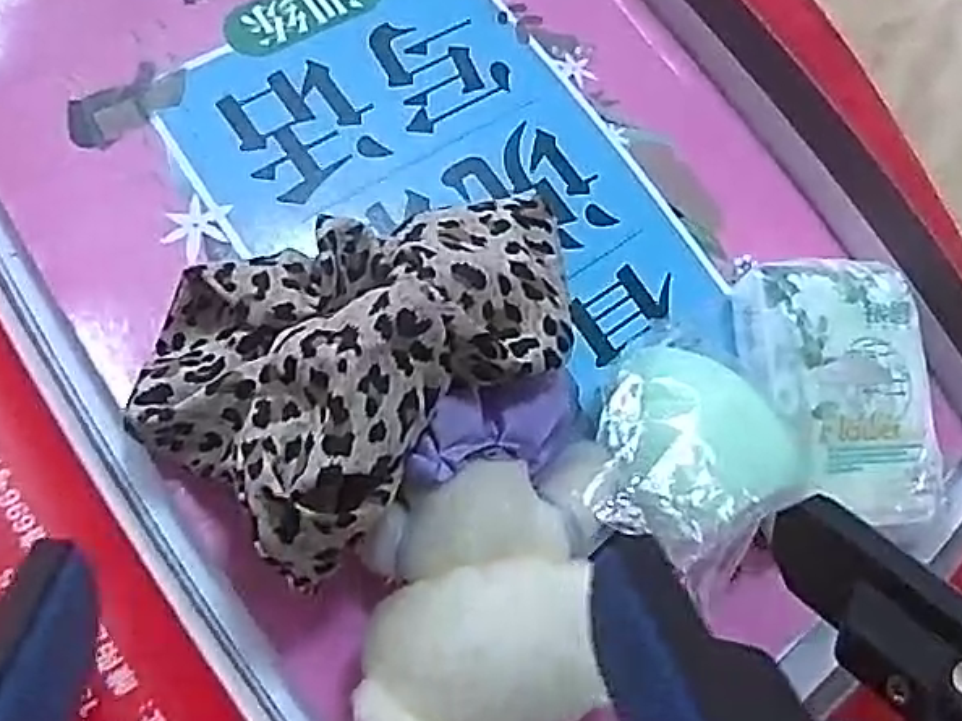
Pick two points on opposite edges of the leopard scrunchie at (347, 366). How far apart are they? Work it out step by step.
Real span ≈ 10.6 cm
Opposite edges: (189, 481), (535, 191)
Span in pixels = √((535 - 189)² + (481 - 191)²) = 451 px
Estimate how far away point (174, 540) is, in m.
0.23
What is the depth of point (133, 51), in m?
0.27
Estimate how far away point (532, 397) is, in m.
0.22
